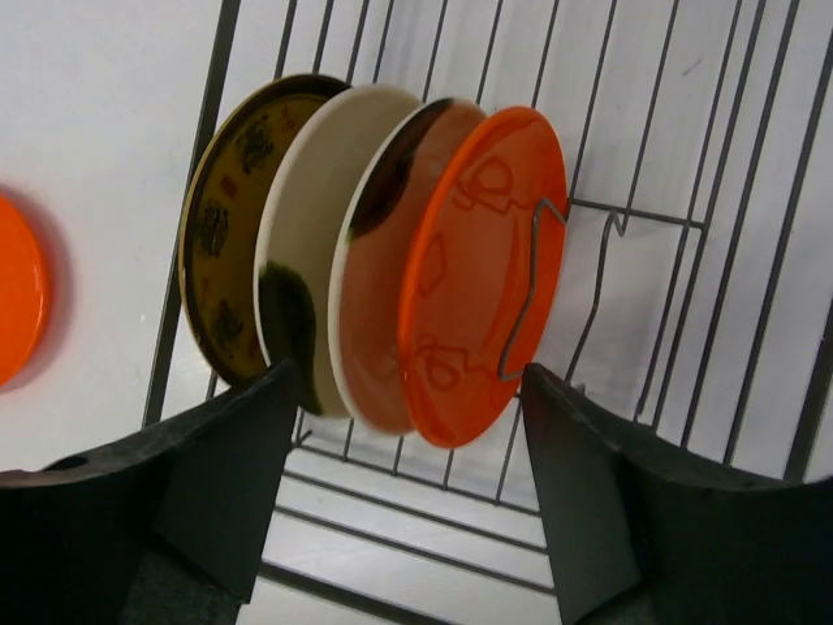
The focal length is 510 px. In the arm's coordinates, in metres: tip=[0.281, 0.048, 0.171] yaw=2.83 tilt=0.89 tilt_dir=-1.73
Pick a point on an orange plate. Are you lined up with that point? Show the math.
Orange plate: pixel (466, 272)
Where the gripper would land, going straight down: (430, 363)
Gap right in the image ≈ 0.011 m
Gap up in the image ≈ 0.033 m
Image right, in the arm's axes = (cos(yaw), sin(yaw)) = (cos(2.83), sin(2.83)) = (-0.952, 0.307)
Image up, in the arm's axes = (-sin(yaw), cos(yaw)) = (-0.307, -0.952)
Move = gap right * image right + gap up * image up = 0.011 * (-0.952, 0.307) + 0.033 * (-0.307, -0.952) = (-0.021, -0.028) m
Goal = tip + move = (0.281, 0.048) + (-0.021, -0.028) = (0.260, 0.020) m
Length of the move = sqrt((-0.021)^2 + (-0.028)^2) = 0.035 m
Lined up (within 0.02 m)? 0.035 >= 0.02, so no
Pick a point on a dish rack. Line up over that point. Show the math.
Dish rack: pixel (747, 100)
Where the gripper would land, going straight down: (430, 363)
Gap right in the image ≈ 0.151 m
Gap up in the image ≈ 0.134 m
Image right, in the arm's axes = (cos(yaw), sin(yaw)) = (cos(2.83), sin(2.83)) = (-0.952, 0.307)
Image up, in the arm's axes = (-sin(yaw), cos(yaw)) = (-0.307, -0.952)
Move = gap right * image right + gap up * image up = 0.151 * (-0.952, 0.307) + 0.134 * (-0.307, -0.952) = (-0.185, -0.081) m
Goal = tip + move = (0.281, 0.048) + (-0.185, -0.081) = (0.096, -0.033) m
Length of the move = sqrt((-0.185)^2 + (-0.081)^2) = 0.202 m
Lined up already (within 0.02 m)? 0.202 >= 0.02, so no
